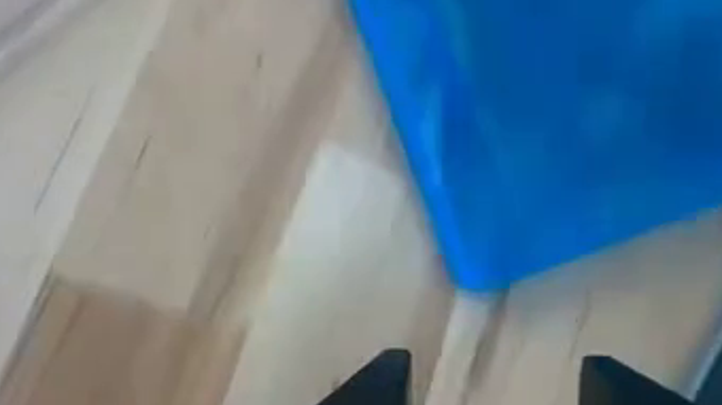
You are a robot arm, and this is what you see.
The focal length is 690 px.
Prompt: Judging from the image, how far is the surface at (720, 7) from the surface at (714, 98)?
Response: 30 mm

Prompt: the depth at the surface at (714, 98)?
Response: 192 mm

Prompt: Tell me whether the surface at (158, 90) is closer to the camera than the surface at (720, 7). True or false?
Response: true

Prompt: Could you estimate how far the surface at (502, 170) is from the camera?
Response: 176 mm

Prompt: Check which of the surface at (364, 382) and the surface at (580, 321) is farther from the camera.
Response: the surface at (580, 321)

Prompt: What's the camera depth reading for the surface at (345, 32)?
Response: 180 mm

